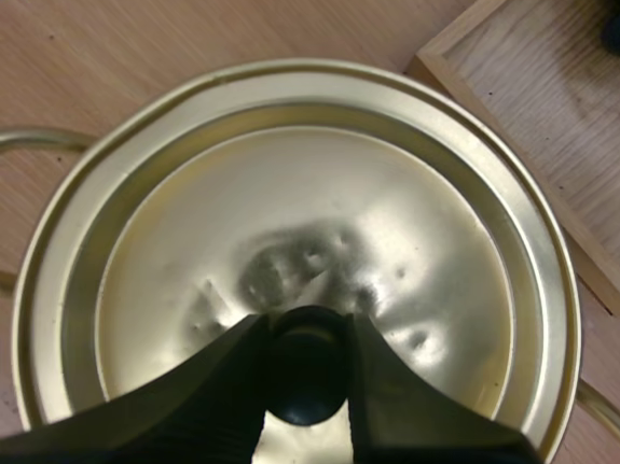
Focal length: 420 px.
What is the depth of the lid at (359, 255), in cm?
12.9
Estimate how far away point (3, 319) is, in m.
0.20
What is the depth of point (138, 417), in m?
0.07
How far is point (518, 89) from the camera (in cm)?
19.5
